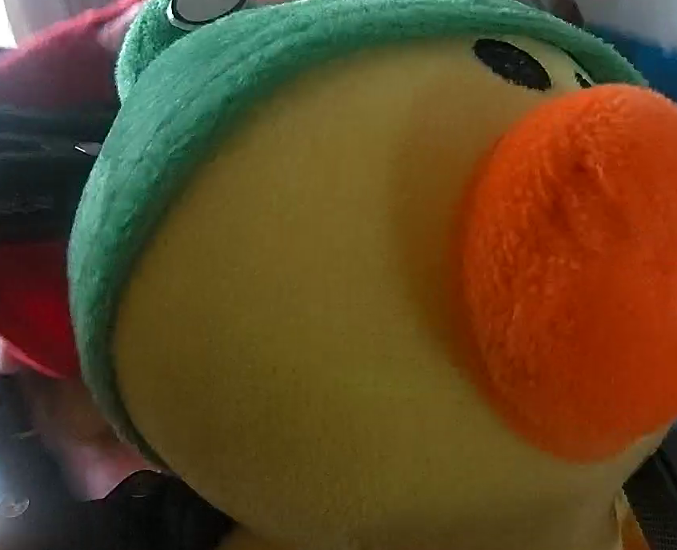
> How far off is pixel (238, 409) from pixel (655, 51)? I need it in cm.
48.7 centimeters
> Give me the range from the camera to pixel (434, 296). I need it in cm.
5.7 centimeters
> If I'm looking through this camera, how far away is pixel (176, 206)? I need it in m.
0.060 meters
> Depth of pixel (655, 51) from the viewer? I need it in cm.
36.2 centimeters
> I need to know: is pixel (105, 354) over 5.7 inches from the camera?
no
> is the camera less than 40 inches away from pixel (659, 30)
yes
